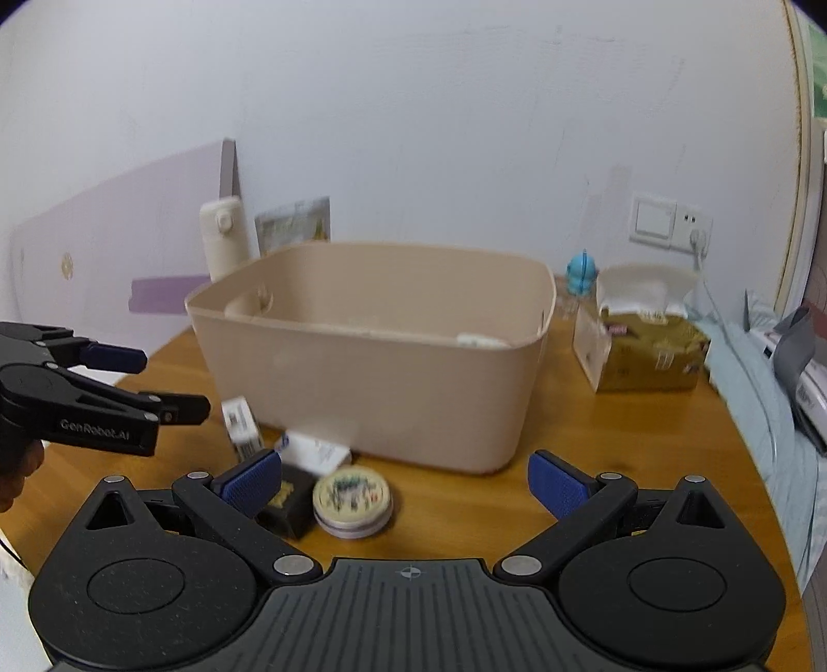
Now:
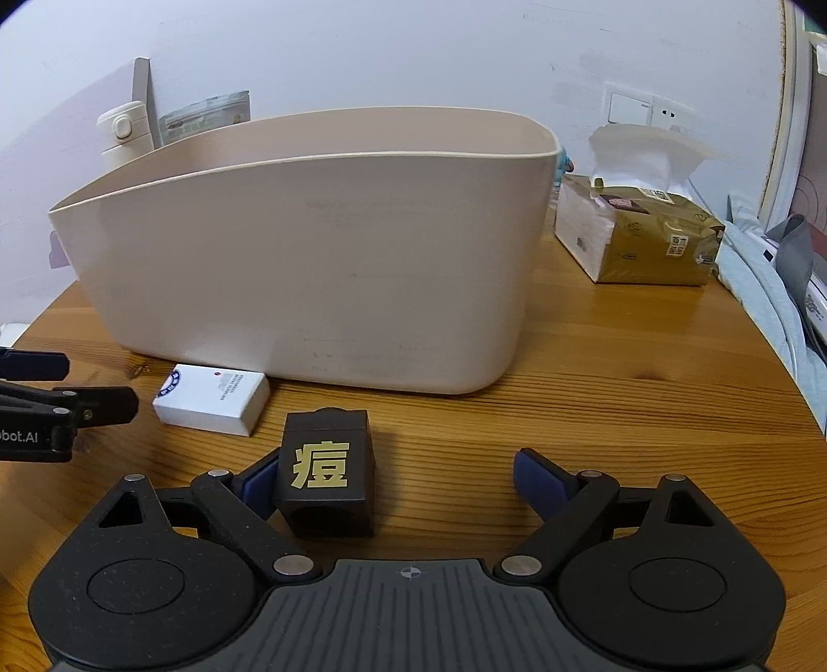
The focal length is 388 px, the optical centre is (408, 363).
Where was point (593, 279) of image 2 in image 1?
[594, 389]
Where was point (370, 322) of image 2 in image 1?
[424, 426]
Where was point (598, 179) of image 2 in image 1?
[604, 307]
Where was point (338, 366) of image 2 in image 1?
[401, 450]
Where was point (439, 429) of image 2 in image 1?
[463, 495]
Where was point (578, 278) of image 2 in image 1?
[583, 387]
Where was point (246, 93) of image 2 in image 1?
[326, 200]
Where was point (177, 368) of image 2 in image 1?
[286, 435]
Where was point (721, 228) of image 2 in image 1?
[707, 341]
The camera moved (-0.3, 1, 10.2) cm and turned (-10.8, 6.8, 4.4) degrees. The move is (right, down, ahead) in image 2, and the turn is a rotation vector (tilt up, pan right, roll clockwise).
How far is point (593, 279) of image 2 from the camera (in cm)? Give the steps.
In image 1: (594, 389)
Lens distortion: too large to triangulate
Depth by eye ≈ 28.0 cm
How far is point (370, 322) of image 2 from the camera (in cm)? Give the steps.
In image 1: (424, 426)
Lens distortion: small
With the camera's turn undone = (424, 426) rotated by (10.8, -6.8, -4.4) degrees = (380, 353)
Disparity in y = 353 − 322 = 31 px
Pixels from centre = 353 − 363 = -10 px
Depth = (focal length × move down − pixels from centre × move ahead) ÷ disparity = (388 × 1 − (-10) × 10.2) ÷ 31 = (388 − (-102)) ÷ 31 = 490 ÷ 31 = 15.8 cm
